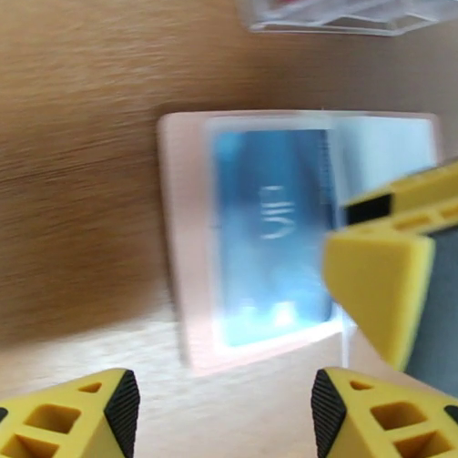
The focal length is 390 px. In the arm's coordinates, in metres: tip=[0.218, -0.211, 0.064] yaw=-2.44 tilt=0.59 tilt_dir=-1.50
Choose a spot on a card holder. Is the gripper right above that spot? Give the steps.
Card holder: at (175, 251)
Going straight down, the gripper lands at: (181, 314)
Gap right in the picture ≈ -0.002 m
Gap up in the picture ≈ 0.025 m
Picture right, in the arm's axes = (cos(yaw), sin(yaw)) = (cos(-2.44), sin(-2.44)) = (-0.764, -0.645)
Picture up, in the arm's axes = (-sin(yaw), cos(yaw)) = (0.645, -0.764)
Move = gap right × picture right + gap up × picture up = -0.002 × (-0.764, -0.645) + 0.025 × (0.645, -0.764) = (0.018, -0.018) m
New position = tip + move = (0.218, -0.211) + (0.018, -0.018) = (0.236, -0.229) m
Distance to move = √(0.018² + (-0.018)²) = 0.025 m
Lined up (within 0.02 m)? 0.025 ≥ 0.02, so no
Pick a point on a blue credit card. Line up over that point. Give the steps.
Blue credit card: at (271, 233)
Going straight down, the gripper lands at: (181, 314)
Gap right in the picture ≈ 0.037 m
Gap up in the picture ≈ 0.031 m
Picture right, in the arm's axes = (cos(yaw), sin(yaw)) = (cos(-2.44), sin(-2.44)) = (-0.764, -0.645)
Picture up, in the arm's axes = (-sin(yaw), cos(yaw)) = (0.645, -0.764)
Move = gap right × picture right + gap up × picture up = 0.037 × (-0.764, -0.645) + 0.031 × (0.645, -0.764) = (-0.008, -0.048) m
New position = tip + move = (0.218, -0.211) + (-0.008, -0.048) = (0.210, -0.259) m
Distance to move = √((-0.008)² + (-0.048)²) = 0.049 m
Lined up to begin with (within 0.02 m)? 0.049 ≥ 0.02, so no
